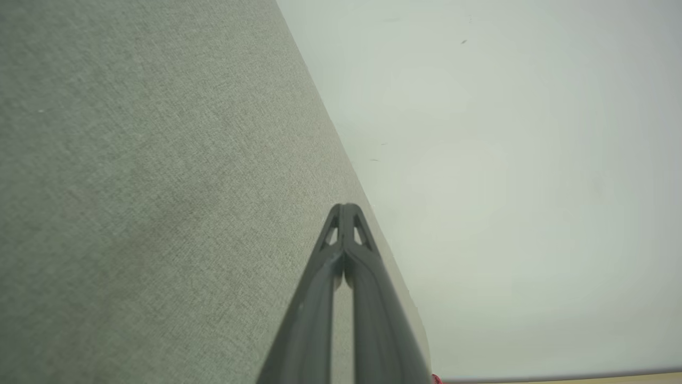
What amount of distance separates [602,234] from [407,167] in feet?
1.776

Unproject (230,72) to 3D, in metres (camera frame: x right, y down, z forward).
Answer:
(-0.082, -0.085, 0.198)

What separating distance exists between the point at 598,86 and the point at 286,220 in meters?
0.618

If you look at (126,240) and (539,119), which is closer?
(126,240)

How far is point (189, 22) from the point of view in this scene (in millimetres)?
174

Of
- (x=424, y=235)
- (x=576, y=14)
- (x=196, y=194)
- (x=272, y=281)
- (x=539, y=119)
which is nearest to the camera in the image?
(x=196, y=194)

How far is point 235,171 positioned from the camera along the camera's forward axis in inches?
6.98

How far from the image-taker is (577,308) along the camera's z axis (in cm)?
80.3

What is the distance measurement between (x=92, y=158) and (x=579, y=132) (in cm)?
72.8

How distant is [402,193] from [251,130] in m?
0.523

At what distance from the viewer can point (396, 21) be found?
464mm

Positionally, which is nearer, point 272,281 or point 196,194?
point 196,194

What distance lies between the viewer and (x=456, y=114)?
0.535m

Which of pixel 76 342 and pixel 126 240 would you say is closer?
pixel 76 342

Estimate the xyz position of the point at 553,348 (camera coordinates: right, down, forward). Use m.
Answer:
(0.824, 0.629, 0.946)

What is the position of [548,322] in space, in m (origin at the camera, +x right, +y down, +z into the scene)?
(0.725, 0.478, 0.861)

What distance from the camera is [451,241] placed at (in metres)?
0.727

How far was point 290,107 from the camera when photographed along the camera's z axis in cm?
26.7

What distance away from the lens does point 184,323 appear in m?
0.130

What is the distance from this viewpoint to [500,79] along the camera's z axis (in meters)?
0.486

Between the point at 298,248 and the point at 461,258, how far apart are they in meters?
0.689

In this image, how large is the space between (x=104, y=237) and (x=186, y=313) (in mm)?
54

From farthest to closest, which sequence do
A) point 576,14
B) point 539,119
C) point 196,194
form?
point 539,119, point 576,14, point 196,194
